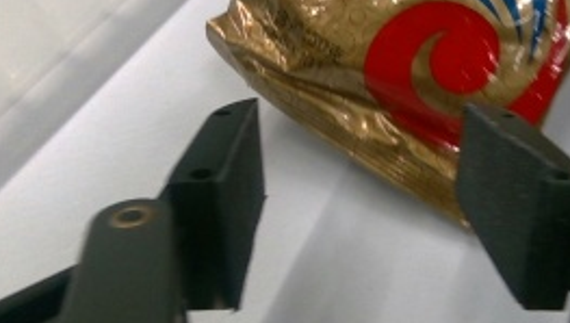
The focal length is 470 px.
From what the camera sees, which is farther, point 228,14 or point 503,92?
point 228,14

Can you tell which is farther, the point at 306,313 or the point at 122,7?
the point at 122,7

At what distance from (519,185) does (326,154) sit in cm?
7.8

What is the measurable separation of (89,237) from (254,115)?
1.72 inches

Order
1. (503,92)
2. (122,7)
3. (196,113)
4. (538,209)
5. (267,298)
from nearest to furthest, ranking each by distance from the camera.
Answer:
(538,209) < (503,92) < (267,298) < (196,113) < (122,7)

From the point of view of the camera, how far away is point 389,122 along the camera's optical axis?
0.416 feet

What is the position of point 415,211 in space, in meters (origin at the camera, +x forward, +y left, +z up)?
(0.136, -0.038, -0.015)

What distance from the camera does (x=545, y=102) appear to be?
0.351 ft

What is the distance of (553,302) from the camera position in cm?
7.7

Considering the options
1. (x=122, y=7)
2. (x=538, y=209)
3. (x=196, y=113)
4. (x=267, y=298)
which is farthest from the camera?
(x=122, y=7)

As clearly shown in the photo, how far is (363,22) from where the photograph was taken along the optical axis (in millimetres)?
122

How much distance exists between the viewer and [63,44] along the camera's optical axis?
0.603ft

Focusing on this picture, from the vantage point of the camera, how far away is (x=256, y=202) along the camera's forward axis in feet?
0.329

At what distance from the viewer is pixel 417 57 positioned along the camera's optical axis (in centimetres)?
12.1

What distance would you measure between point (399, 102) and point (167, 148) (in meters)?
0.079

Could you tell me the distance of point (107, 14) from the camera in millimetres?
196

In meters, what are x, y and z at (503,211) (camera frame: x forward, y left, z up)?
(0.083, -0.040, -0.009)

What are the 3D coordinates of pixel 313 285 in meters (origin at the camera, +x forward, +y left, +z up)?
(0.129, -0.008, -0.034)

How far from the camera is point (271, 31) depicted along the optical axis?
127 mm

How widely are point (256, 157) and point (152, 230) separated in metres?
0.035

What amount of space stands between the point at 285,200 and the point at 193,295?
6.5 cm

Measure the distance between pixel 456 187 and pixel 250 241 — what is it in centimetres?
4.7

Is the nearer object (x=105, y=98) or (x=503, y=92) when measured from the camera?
(x=503, y=92)
